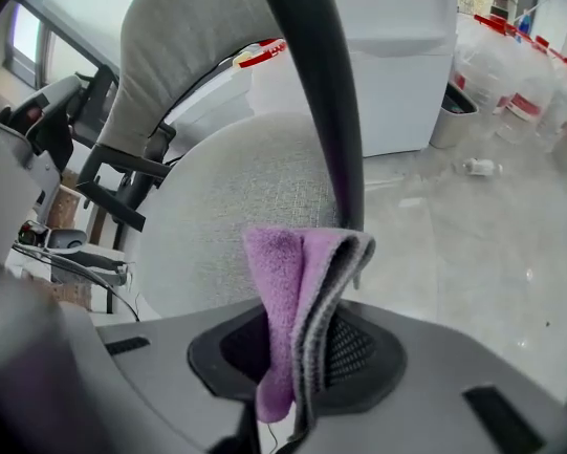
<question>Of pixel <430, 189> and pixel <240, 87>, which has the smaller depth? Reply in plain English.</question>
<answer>Pixel <430, 189> is closest.</answer>
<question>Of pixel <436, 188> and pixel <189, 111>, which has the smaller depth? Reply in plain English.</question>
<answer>Pixel <436, 188> is closest.</answer>
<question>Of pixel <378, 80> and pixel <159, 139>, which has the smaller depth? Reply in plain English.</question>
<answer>Pixel <378, 80> is closest.</answer>
